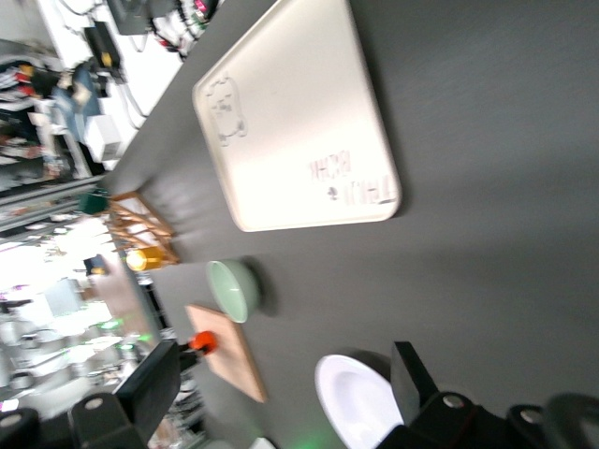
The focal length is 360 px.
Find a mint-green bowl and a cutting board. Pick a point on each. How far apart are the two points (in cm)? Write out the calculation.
Mint-green bowl: pixel (231, 281), depth ≈ 73.6 cm
Cutting board: pixel (229, 362), depth ≈ 101.2 cm
Gap across the image ≈ 27.7 cm
Depth gap = 101.2 - 73.6 = 27.6 cm
Straight-line distance = √(gap across the image² + depth gap²) = √(27.7² + 27.6²) = 39.1 cm
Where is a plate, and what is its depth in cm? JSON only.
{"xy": [358, 404], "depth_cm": 56.7}
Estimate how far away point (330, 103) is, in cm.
40.3
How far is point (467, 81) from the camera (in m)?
0.287
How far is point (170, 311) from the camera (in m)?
1.402
